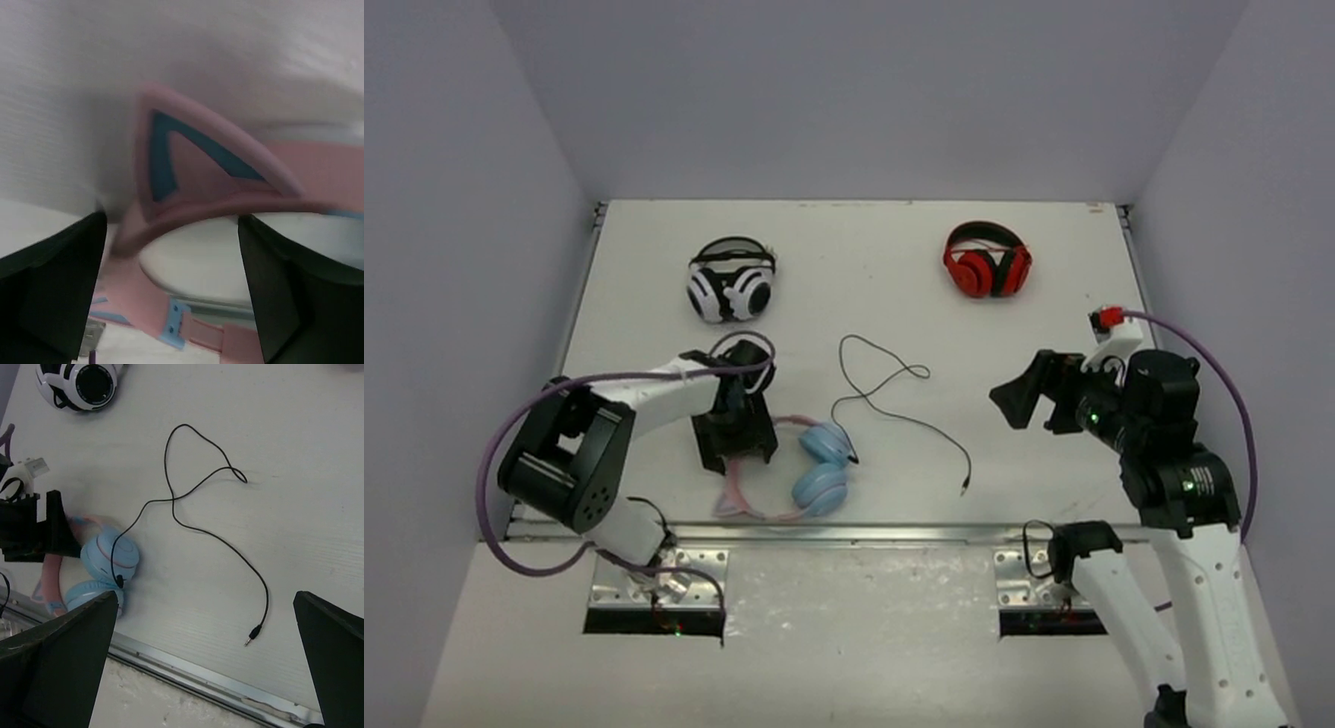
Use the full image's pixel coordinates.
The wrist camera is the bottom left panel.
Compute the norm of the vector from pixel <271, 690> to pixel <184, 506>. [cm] 27.4 centimeters
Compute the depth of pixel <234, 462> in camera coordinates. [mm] 425 millimeters
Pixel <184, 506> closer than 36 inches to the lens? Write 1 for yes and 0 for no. 1
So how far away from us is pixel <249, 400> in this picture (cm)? 43.3 centimeters
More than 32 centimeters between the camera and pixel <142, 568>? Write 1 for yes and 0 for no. 1
